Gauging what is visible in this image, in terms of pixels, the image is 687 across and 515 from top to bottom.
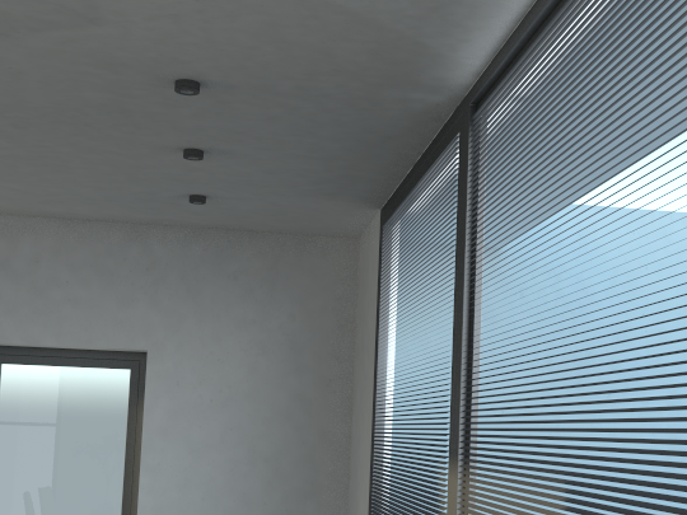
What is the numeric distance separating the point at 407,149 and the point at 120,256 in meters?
2.47

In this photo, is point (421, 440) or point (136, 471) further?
point (136, 471)

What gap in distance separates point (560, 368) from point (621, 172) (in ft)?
1.75

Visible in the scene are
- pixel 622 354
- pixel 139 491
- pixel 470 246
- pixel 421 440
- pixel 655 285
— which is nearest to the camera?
pixel 655 285

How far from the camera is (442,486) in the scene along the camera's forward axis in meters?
3.65

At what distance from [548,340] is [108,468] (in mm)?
4282

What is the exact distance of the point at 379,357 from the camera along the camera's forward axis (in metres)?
5.44

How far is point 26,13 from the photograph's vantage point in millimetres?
3215

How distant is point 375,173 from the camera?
4.89m

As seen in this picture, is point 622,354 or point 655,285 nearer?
point 655,285

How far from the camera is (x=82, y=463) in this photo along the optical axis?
21.0 feet

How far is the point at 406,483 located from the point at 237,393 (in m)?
2.05

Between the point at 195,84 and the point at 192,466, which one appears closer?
the point at 195,84

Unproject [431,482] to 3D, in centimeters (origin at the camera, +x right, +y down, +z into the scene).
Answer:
(31, 78, 386)

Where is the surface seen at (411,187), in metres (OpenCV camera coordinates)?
(0.29, -0.29, 4.72)

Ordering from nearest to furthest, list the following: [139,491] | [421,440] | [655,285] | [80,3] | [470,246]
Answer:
[655,285]
[80,3]
[470,246]
[421,440]
[139,491]

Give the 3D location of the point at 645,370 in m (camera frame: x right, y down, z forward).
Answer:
(0.55, 0.21, 2.02)

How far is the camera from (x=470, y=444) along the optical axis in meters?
3.42

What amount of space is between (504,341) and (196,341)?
351 centimetres

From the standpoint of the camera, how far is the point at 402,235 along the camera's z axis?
489 cm

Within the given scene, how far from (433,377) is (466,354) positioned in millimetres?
437

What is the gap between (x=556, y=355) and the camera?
249 cm

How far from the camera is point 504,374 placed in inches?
115
